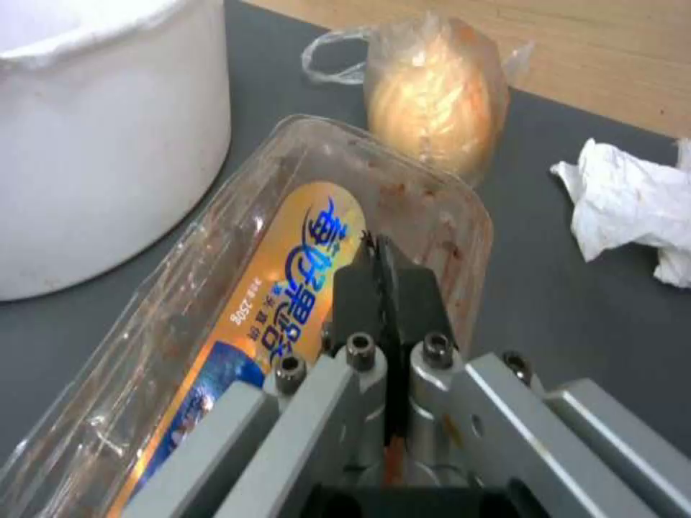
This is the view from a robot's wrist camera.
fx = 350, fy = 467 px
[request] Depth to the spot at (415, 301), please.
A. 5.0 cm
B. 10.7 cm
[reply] B. 10.7 cm
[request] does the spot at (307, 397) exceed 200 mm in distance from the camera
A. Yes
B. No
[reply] B. No
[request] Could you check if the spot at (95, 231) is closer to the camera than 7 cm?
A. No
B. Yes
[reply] A. No
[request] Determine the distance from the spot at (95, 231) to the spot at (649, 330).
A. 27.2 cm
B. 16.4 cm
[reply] A. 27.2 cm
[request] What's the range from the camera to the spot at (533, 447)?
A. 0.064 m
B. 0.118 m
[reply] A. 0.064 m
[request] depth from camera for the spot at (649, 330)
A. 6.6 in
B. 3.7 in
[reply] A. 6.6 in
